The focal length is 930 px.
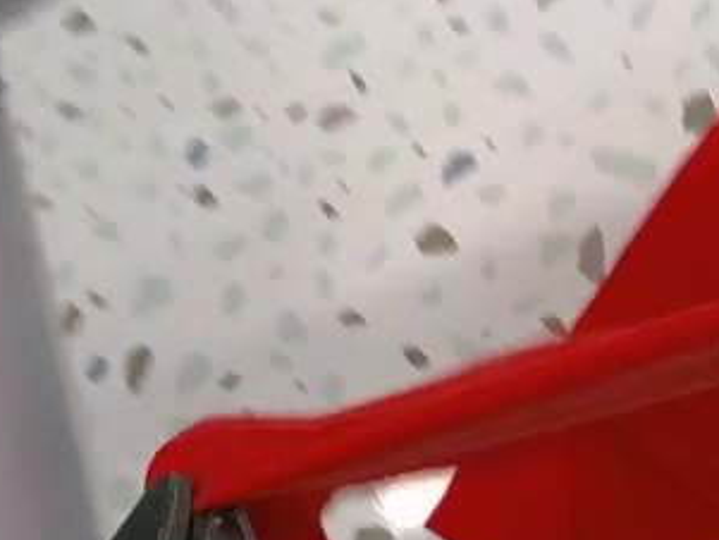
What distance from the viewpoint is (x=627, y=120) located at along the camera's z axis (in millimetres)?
461

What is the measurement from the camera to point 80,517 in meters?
0.483

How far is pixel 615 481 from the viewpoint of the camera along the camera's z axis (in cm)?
39.9

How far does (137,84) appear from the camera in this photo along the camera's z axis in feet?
1.785

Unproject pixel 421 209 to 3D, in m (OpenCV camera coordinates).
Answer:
(0.030, -0.030, 0.477)

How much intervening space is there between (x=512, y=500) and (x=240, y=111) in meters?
0.254

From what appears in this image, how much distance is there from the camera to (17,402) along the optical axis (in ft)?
1.650

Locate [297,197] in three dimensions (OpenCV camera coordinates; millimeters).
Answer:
(-34, -38, 497)

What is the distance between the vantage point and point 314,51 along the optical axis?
517mm

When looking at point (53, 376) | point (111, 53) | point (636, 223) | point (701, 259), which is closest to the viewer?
point (701, 259)

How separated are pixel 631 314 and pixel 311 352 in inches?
6.00

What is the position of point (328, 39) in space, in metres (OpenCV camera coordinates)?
(-0.018, -0.124, 0.517)

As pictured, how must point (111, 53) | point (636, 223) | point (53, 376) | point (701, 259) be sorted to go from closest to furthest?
point (701, 259), point (636, 223), point (53, 376), point (111, 53)

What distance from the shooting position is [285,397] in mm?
469

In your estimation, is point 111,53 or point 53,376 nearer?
point 53,376

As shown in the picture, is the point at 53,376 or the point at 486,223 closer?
the point at 486,223

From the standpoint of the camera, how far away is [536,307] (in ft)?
1.472

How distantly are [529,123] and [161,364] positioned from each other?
0.225 meters

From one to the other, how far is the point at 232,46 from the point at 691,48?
23.7 cm

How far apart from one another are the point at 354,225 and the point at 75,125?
0.624 ft

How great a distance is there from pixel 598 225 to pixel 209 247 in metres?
0.199

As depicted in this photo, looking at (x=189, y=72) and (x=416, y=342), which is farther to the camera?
(x=189, y=72)

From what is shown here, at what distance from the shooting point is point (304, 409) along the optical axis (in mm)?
464
